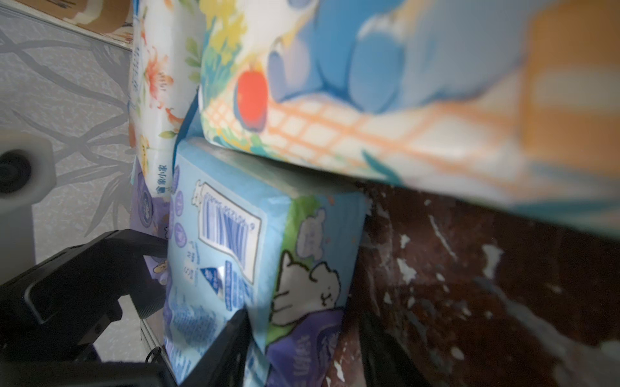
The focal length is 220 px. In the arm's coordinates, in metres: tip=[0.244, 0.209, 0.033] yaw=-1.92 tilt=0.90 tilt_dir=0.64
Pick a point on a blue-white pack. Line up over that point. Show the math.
Blue-white pack: pixel (268, 219)
Going straight down, the gripper lands at: (304, 318)
Gap right in the image ≈ 0.013 m, ignoring height (the point only appears left of the landing spot because of the viewpoint)
Gap up in the image ≈ 0.044 m
Image right, in the arm's axes = (cos(yaw), sin(yaw)) = (cos(-1.92), sin(-1.92)) = (-0.342, -0.940)
Image up, in the arm's axes = (-sin(yaw), cos(yaw)) = (0.940, -0.342)
Move = gap right · image right + gap up · image up = 0.013 · (-0.342, -0.940) + 0.044 · (0.940, -0.342) = (0.037, -0.027) m
Target = tip + move = (0.244, 0.209) + (0.037, -0.027) = (0.281, 0.182) m
Length of the move = √(0.037² + (-0.027)²) = 0.046 m
Lined up to begin with (within 0.02 m)? 0.046 ≥ 0.02, so no
